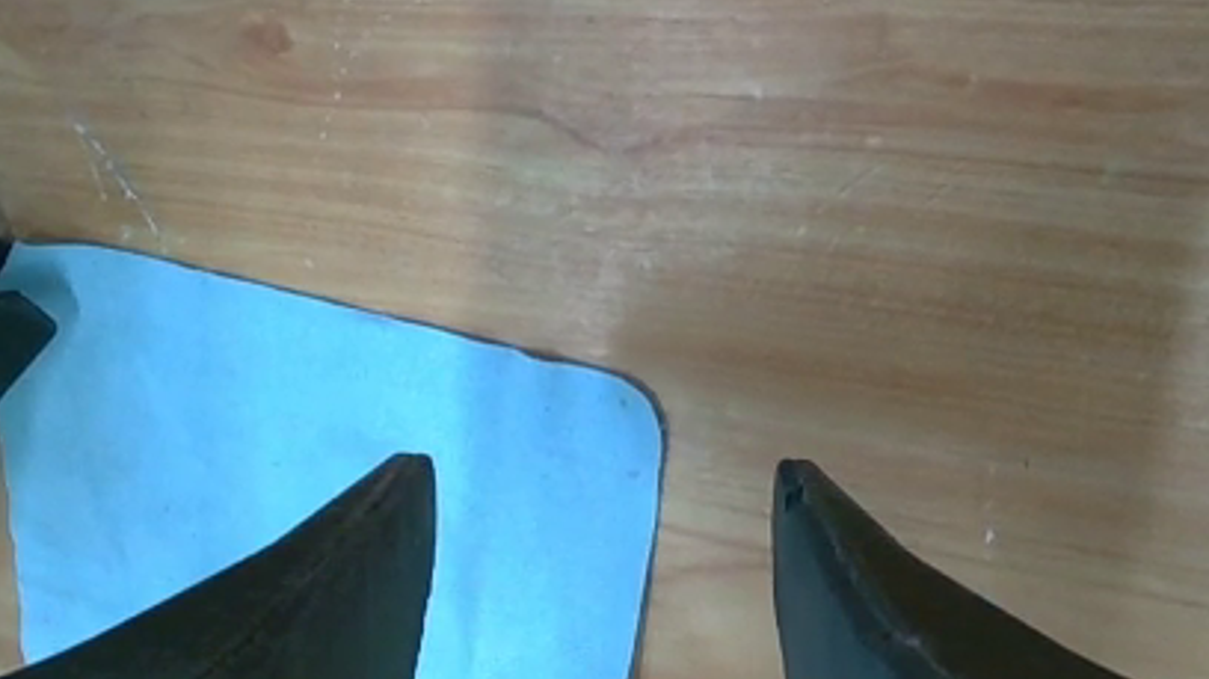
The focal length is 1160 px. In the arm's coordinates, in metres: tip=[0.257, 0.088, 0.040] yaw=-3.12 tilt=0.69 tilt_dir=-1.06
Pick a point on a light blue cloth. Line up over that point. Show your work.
Light blue cloth: at (194, 410)
Going straight down, the gripper lands at: (675, 418)
Offset right in the image ≈ -0.093 m
Offset up in the image ≈ -0.011 m
Image right, in the arm's axes = (cos(yaw), sin(yaw)) = (cos(-3.12), sin(-3.12)) = (-1.000, -0.022)
Image up, in the arm's axes = (-sin(yaw), cos(yaw)) = (0.022, -1.000)
Move = offset right × image right + offset up × image up = -0.093 × (-1.000, -0.022) + (-0.011) × (0.022, -1.000) = (0.093, 0.013) m
Goal = tip + move = (0.257, 0.088) + (0.093, 0.013) = (0.350, 0.101) m
Length of the move = √(0.093² + 0.013²) = 0.094 m
Lined up before moving (within 0.02 m)? 0.094 ≥ 0.02, so no
